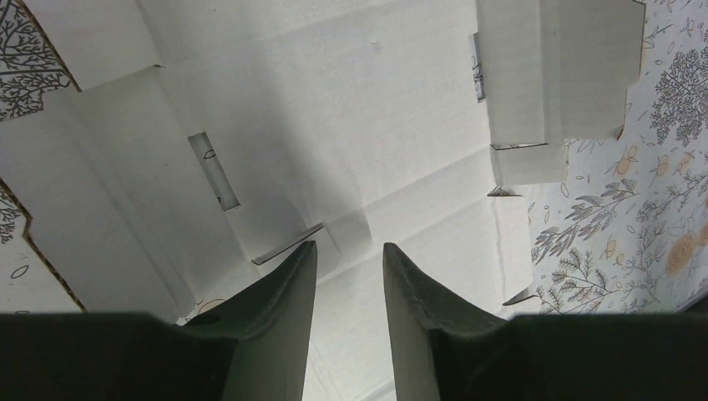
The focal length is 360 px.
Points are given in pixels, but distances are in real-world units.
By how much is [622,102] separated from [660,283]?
25.6cm

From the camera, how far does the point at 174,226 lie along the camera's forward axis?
12.3 centimetres

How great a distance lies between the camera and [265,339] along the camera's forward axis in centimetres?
6.8

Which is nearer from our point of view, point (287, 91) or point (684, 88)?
point (287, 91)

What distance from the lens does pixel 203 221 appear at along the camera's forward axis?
0.425 feet

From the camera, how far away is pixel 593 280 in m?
0.260

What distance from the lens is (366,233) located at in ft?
0.546

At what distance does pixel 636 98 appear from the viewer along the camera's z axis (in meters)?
0.221

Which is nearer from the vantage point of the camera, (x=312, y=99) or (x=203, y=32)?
(x=203, y=32)

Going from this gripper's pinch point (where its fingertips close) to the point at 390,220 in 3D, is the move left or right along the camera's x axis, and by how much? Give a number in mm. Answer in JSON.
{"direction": "right", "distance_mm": 18}

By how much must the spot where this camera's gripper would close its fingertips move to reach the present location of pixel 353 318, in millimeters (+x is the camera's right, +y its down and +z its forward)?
(1, 38, 29)

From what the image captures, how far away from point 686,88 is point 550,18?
0.564ft

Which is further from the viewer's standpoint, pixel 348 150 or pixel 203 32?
pixel 348 150

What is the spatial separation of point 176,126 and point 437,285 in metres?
0.098

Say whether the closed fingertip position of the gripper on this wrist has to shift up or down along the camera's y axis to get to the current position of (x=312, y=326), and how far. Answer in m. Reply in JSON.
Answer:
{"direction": "down", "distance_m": 0.039}

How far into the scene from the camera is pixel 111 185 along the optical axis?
0.103 meters

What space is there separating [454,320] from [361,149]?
0.094 meters

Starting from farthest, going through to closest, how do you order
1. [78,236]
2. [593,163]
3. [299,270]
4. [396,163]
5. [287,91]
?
[593,163]
[396,163]
[287,91]
[299,270]
[78,236]

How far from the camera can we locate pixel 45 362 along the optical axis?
0.102 ft

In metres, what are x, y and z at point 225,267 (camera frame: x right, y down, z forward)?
(-0.051, 0.025, 0.138)

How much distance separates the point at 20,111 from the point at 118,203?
4.0 cm

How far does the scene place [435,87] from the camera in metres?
0.159

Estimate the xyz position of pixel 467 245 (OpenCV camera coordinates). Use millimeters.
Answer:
(61, 22, 195)

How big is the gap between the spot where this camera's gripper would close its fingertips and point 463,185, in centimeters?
7.2

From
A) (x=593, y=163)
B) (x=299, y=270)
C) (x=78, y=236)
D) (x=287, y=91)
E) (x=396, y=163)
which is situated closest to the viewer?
(x=78, y=236)

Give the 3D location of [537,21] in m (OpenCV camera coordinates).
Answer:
(0.077, -0.077, 0.150)
